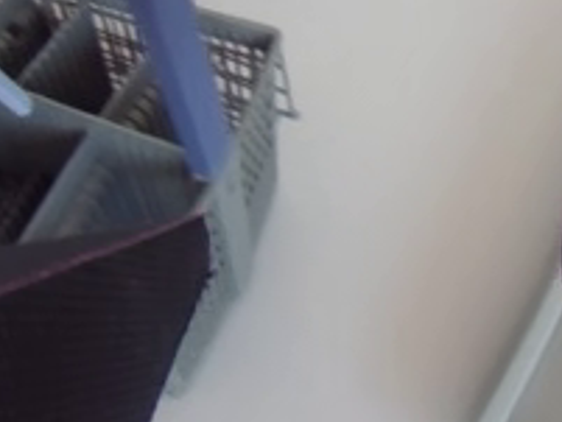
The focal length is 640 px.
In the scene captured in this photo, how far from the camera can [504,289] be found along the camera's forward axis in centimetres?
33.2

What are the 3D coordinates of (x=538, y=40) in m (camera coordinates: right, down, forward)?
(0.189, -0.122, 0.428)

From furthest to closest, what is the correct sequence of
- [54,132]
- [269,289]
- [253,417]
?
1. [269,289]
2. [253,417]
3. [54,132]

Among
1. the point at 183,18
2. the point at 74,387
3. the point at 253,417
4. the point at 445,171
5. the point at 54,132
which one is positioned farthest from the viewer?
the point at 445,171

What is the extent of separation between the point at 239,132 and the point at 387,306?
13.4 centimetres

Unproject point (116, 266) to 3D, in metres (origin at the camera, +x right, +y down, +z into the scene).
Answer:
(-0.020, 0.007, 0.076)

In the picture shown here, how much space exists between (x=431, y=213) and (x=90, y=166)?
0.20 meters

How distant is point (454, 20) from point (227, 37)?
22.6 centimetres

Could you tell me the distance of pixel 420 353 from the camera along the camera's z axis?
0.32 meters

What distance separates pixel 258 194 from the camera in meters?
0.33

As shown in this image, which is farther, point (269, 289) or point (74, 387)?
point (269, 289)

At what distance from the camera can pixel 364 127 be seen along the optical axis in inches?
15.50

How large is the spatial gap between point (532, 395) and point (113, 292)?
0.28 metres

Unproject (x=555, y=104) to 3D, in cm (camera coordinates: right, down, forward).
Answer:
(18.4, -6.8, 39.7)

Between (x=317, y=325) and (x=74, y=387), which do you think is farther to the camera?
(x=317, y=325)

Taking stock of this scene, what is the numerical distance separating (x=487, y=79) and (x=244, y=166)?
21.5cm

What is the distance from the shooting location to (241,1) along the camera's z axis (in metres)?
0.46

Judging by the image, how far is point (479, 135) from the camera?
15.18 inches

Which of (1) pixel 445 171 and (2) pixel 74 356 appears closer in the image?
(2) pixel 74 356

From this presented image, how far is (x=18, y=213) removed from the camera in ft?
1.11

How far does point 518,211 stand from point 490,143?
0.167ft

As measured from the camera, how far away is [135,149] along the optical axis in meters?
0.25

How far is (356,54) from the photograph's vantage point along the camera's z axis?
1.398 ft
